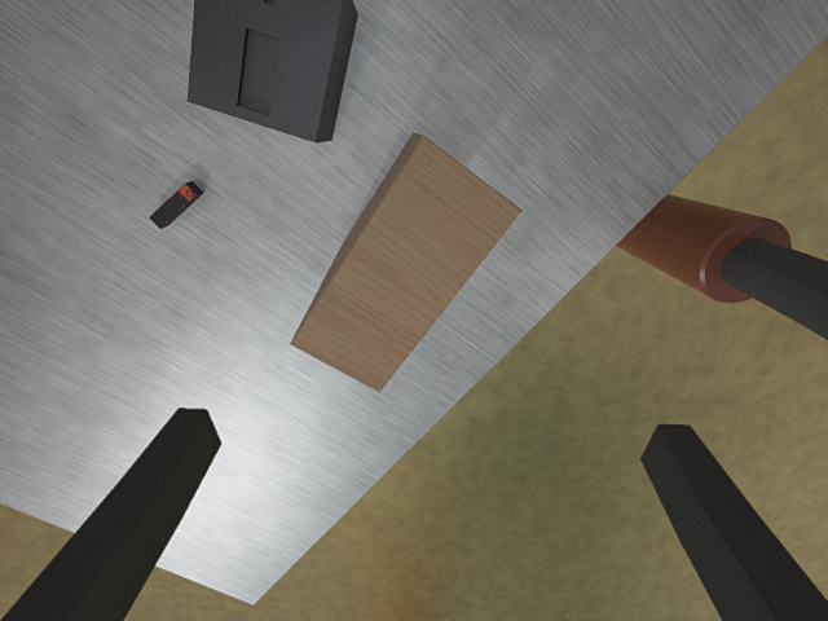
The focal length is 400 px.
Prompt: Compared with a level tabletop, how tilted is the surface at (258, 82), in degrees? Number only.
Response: 0

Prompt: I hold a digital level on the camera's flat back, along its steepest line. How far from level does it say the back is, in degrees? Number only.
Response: 24

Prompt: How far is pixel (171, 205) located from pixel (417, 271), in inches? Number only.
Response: 11.3

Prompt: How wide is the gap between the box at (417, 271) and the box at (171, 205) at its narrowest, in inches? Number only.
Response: 5.3

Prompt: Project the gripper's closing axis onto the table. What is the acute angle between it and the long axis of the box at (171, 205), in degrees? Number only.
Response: 37

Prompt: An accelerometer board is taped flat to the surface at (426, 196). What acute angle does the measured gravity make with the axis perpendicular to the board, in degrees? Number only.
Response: 0

